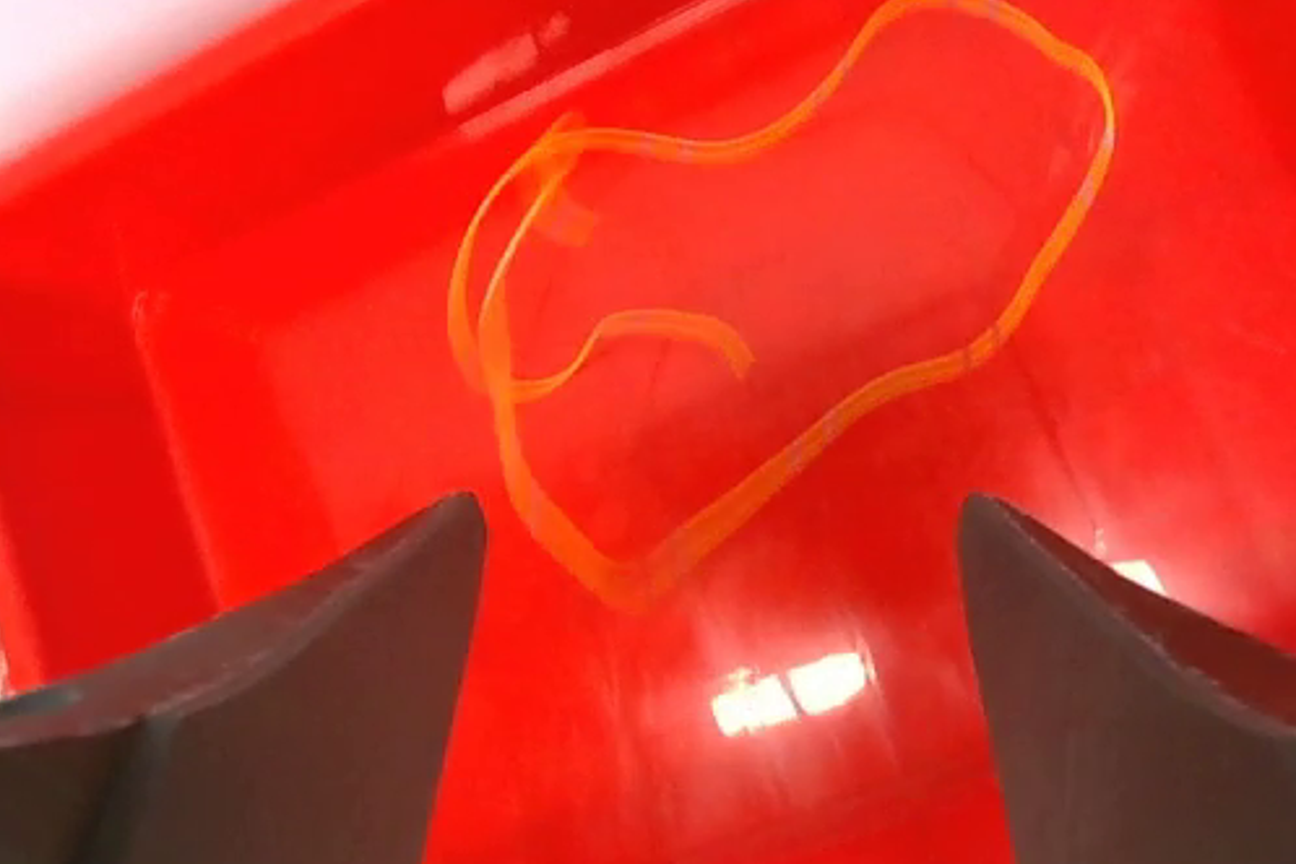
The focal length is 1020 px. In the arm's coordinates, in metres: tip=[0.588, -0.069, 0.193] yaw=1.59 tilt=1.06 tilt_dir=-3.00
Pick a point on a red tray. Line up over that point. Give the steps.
Red tray: at (1271, 389)
Going straight down, the gripper lands at: (834, 560)
Error right in the image: about 0.126 m
Error up in the image: about 0.047 m
Image right, in the arm's axes = (cos(yaw), sin(yaw)) = (cos(1.59), sin(1.59)) = (-0.019, 1.000)
Image up, in the arm's axes = (-sin(yaw), cos(yaw)) = (-1.000, -0.019)
Move = error right * image right + error up * image up = 0.126 * (-0.019, 1.000) + 0.047 * (-1.000, -0.019) = (-0.049, 0.125) m
New position = tip + move = (0.588, -0.069) + (-0.049, 0.125) = (0.539, 0.056) m
Length of the move = sqrt((-0.049)^2 + 0.125^2) = 0.134 m
Lined up before moving (within 0.02 m)? 0.134 >= 0.02, so no
